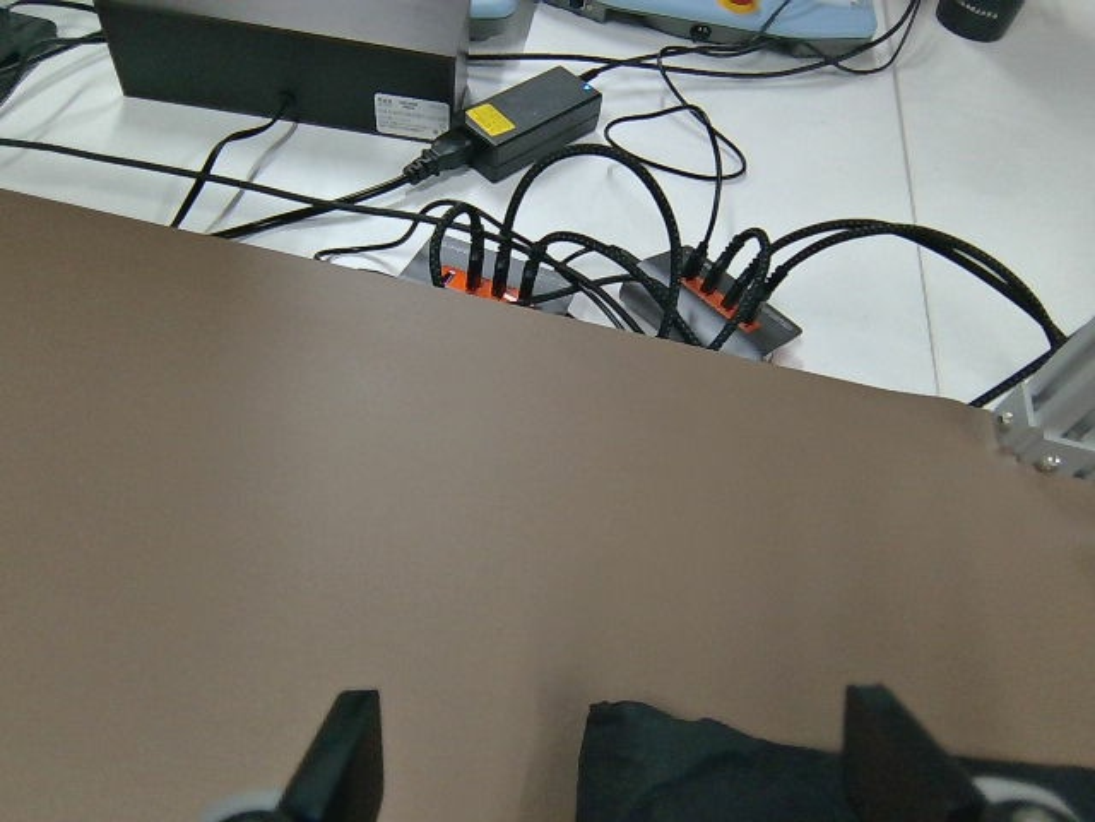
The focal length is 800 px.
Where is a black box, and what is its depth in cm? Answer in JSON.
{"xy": [378, 67], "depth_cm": 49.7}
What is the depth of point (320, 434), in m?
0.324
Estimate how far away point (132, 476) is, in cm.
30.0
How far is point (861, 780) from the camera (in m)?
0.141
